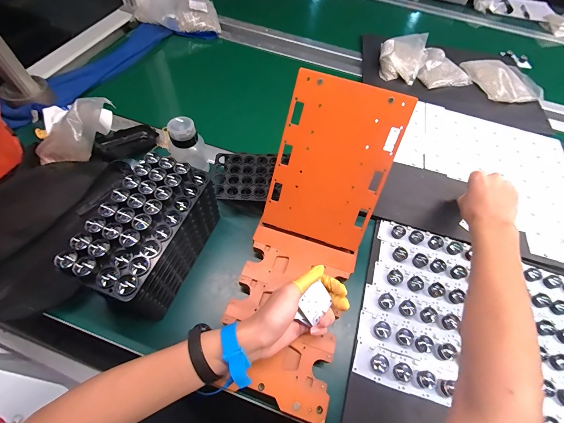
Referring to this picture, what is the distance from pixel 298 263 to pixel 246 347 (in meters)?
0.154

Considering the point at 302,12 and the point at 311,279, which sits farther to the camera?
the point at 302,12

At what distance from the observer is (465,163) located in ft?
1.927

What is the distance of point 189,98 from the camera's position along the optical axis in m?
0.975

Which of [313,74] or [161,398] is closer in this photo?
[161,398]

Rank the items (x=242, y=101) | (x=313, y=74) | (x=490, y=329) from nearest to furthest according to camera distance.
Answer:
(x=490, y=329) < (x=313, y=74) < (x=242, y=101)

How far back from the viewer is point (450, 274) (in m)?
0.463

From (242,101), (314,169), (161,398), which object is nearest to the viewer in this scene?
(161,398)

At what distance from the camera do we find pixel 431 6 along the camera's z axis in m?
1.042

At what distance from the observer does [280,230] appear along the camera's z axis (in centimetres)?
44.5

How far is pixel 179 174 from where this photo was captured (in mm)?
372

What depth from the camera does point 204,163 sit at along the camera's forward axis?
0.540 metres

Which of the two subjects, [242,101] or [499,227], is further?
[242,101]

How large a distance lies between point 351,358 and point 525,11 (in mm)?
1461

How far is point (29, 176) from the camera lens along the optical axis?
442 millimetres

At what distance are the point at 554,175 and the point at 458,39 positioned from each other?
0.810m

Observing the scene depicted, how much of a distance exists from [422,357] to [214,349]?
29.9 centimetres

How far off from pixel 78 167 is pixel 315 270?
0.447 m

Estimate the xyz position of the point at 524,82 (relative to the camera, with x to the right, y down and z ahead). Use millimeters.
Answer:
(666, -354, 738)

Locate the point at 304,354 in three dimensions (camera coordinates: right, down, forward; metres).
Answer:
(0.030, 0.192, 0.362)

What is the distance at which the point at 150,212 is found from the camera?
1.115 ft

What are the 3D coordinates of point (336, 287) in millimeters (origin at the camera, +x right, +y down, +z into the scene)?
(73, 101, 360)

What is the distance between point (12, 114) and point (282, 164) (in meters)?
0.578
